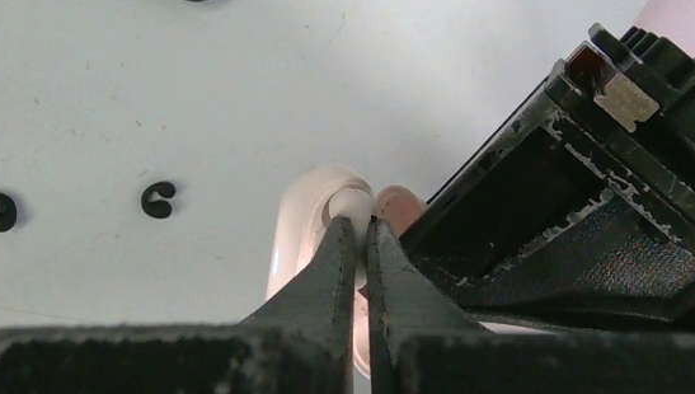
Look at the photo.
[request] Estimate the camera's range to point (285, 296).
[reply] 3.6 inches.
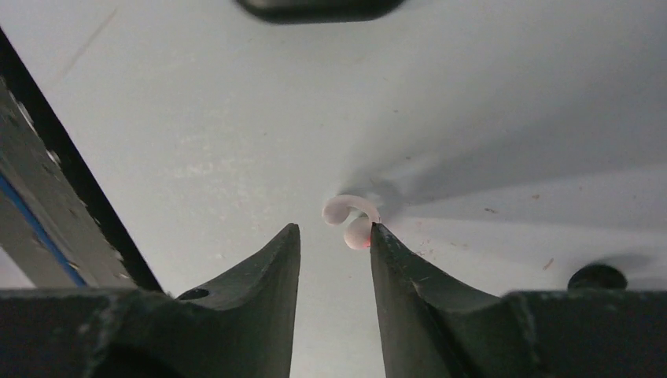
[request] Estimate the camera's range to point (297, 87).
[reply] 5.5 inches.
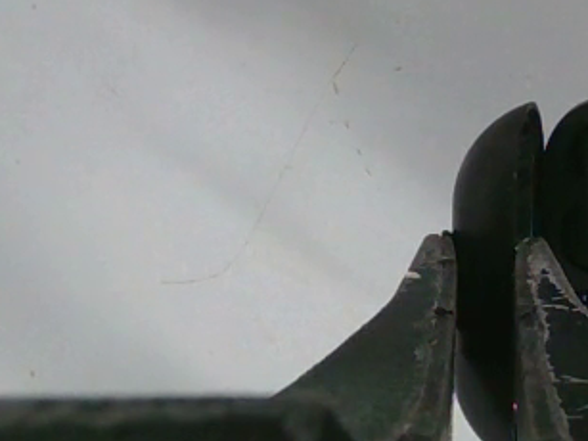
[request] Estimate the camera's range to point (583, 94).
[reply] 14.9 inches.
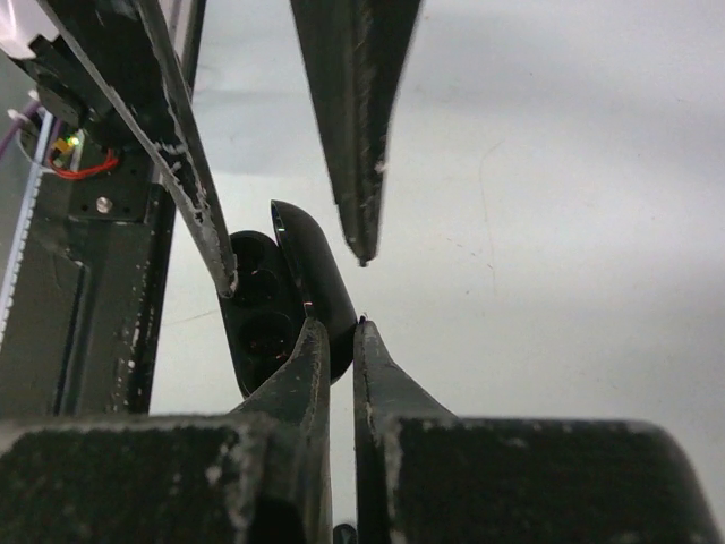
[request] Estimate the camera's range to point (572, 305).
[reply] 18.6 inches.
